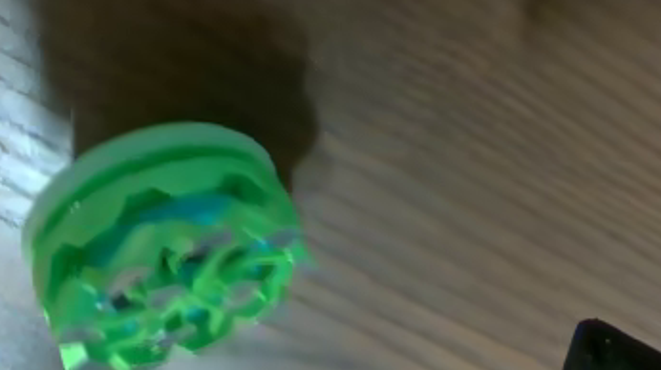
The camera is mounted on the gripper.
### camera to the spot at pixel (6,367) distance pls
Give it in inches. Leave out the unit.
6.0

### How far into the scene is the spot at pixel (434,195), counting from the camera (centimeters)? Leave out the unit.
15.1

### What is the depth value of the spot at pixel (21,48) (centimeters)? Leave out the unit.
11.7

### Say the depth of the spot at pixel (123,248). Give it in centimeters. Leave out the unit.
9.6

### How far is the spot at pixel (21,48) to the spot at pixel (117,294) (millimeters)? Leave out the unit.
56

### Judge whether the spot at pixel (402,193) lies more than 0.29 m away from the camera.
No.

